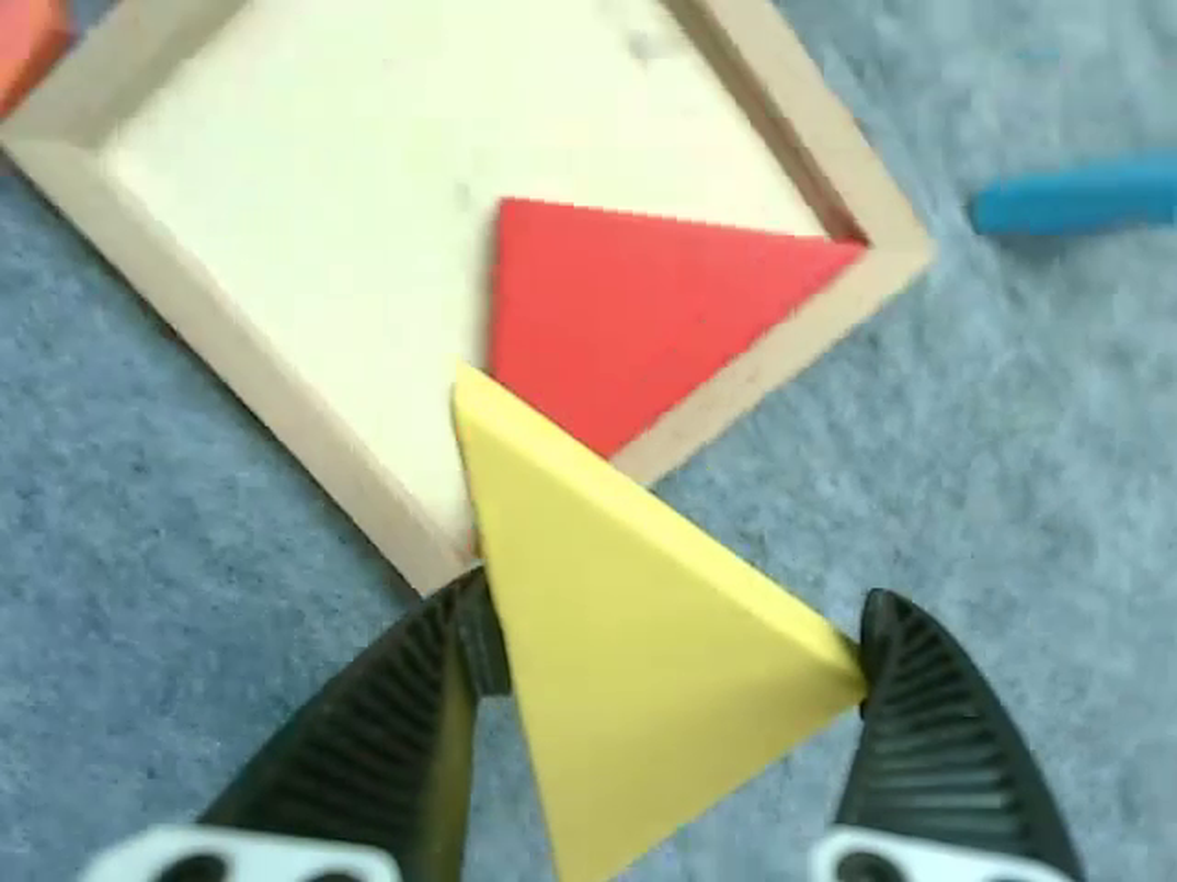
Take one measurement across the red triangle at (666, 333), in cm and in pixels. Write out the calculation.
Real size ≈ 3.7 cm
Edge pixels: (656, 422), (680, 221)
Size in pixels = sqrt((680 - 656)^2 + (422 - 221)^2) = 202 px
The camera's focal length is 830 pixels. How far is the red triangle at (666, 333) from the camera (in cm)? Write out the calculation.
Depth = focal length * real size / size in pixels = 830 * 3.7 / 202 = 15.2 cm
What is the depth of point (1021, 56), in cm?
15.3
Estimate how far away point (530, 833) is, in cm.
18.6
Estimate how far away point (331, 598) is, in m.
0.172
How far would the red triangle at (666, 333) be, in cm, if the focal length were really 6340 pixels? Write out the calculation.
Depth = focal length * real size / size in pixels = 6340 * 3.7 / 202 = 116.1 cm
